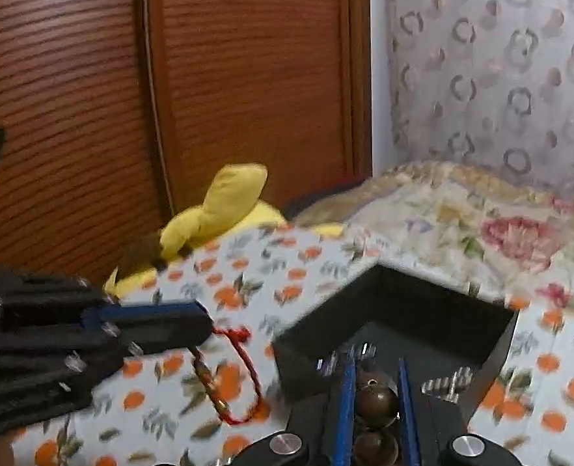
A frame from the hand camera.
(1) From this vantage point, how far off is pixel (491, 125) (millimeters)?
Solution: about 1873mm
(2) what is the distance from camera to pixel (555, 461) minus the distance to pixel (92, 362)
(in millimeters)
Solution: about 54mm
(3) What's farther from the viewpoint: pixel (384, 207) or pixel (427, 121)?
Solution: pixel (427, 121)
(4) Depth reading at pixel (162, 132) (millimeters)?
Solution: about 892mm
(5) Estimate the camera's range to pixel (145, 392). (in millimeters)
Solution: about 308mm
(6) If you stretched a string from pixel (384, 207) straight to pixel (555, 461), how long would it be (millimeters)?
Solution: about 988mm
